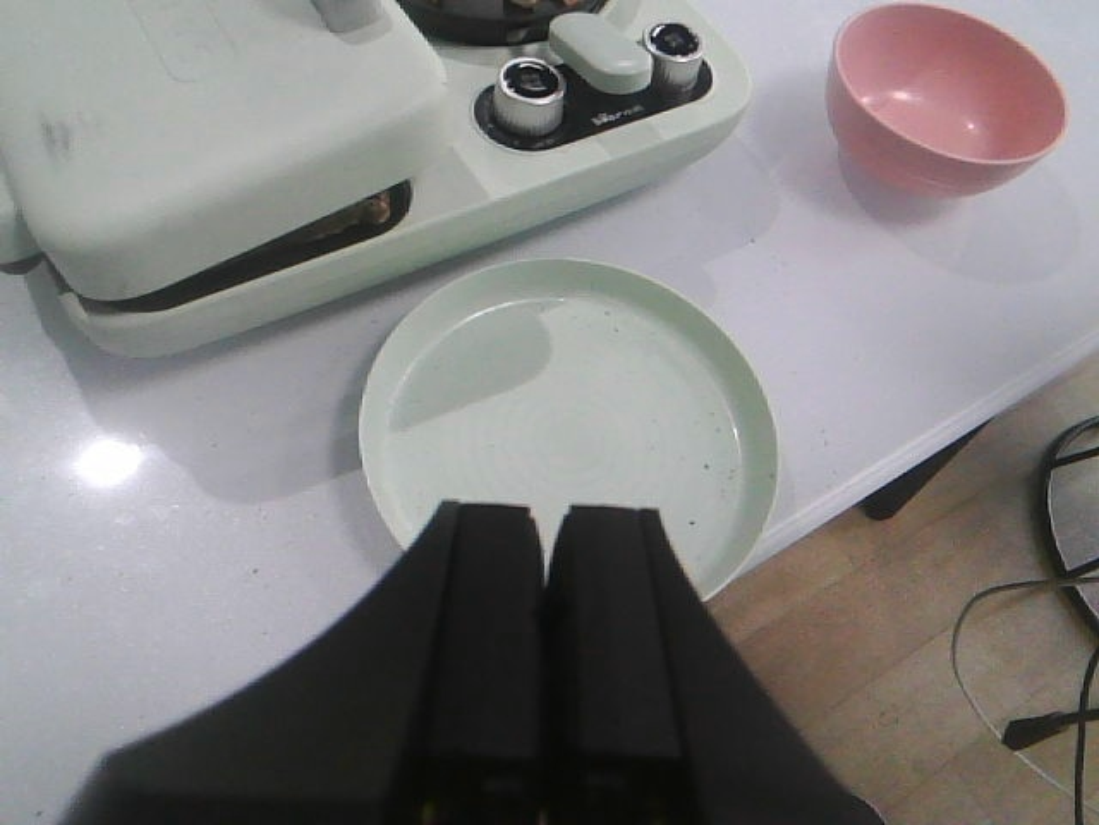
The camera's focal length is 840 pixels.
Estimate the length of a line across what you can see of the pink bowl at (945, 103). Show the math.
True span ≈ 13.5 cm
Edge pixels: (829, 80), (1063, 127)
Span in the image = √((1063 - 829)² + (127 - 80)²) = 239 px
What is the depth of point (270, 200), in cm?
31.6
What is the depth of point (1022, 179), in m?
0.533
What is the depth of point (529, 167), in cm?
39.5
